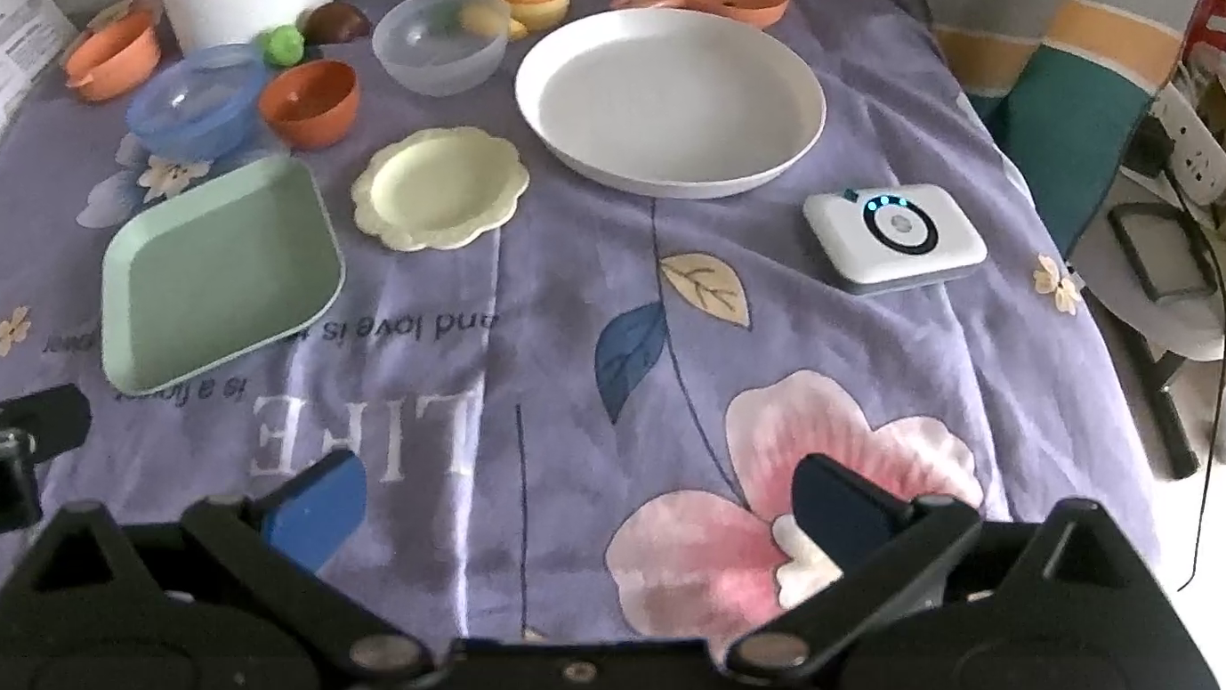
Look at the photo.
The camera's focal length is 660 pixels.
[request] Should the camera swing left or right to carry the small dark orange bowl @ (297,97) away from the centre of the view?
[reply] Right.
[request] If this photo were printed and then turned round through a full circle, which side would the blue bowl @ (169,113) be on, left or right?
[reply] Left.
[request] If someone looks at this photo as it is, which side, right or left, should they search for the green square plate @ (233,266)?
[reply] Left.
